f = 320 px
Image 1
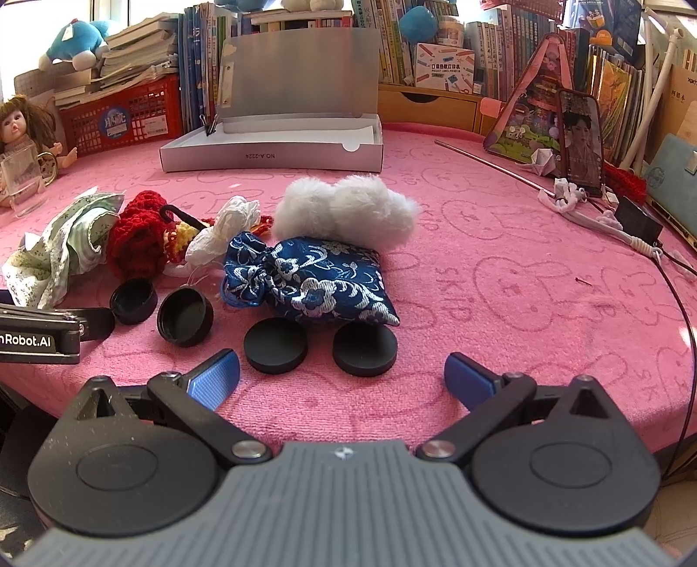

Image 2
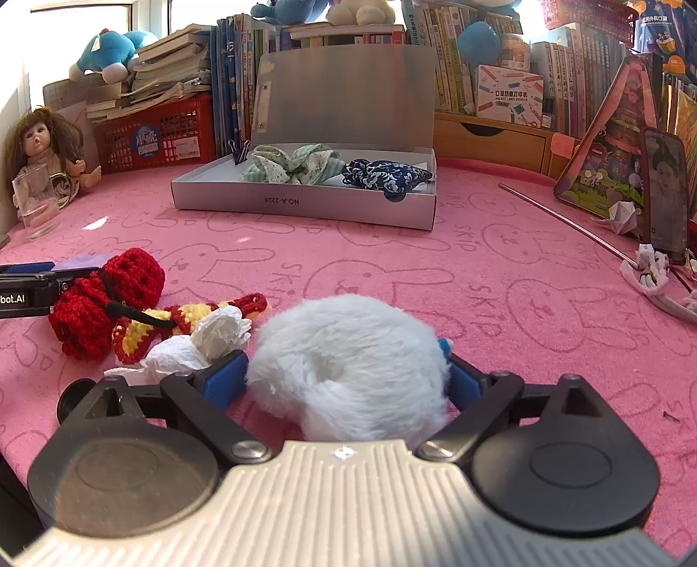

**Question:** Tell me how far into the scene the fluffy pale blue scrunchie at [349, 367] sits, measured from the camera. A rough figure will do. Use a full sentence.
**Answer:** The camera depth at the fluffy pale blue scrunchie at [349, 367] is 11 cm.

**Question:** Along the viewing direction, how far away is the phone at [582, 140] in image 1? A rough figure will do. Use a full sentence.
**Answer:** The phone at [582, 140] in image 1 is at a depth of 35 cm.

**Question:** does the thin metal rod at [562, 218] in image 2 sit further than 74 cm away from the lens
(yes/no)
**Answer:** no

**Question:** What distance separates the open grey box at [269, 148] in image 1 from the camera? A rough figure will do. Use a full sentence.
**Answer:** Seen from the camera, the open grey box at [269, 148] in image 1 lies at a depth of 36 cm.

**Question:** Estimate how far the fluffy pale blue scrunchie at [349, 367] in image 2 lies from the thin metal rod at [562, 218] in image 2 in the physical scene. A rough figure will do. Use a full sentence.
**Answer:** The straight-line distance between the thin metal rod at [562, 218] in image 2 and the fluffy pale blue scrunchie at [349, 367] in image 2 is 36 cm.

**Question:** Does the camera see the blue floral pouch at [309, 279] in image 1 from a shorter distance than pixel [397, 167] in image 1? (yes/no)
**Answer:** yes

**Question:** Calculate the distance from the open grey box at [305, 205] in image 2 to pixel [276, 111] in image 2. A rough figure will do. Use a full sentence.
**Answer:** As the crow flies, the open grey box at [305, 205] in image 2 to pixel [276, 111] in image 2 is 31 cm.

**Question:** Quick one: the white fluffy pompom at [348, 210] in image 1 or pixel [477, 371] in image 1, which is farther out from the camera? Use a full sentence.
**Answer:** Measured from the camera, the farther of pixel [477, 371] in image 1 and the white fluffy pompom at [348, 210] in image 1 is the white fluffy pompom at [348, 210] in image 1.

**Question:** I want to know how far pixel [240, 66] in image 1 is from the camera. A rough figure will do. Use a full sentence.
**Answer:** Pixel [240, 66] in image 1 appears at a camera distance of 52 cm.

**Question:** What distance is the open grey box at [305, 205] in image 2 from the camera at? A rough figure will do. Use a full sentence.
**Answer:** Relative to the camera, the open grey box at [305, 205] in image 2 sits at a depth of 31 cm.

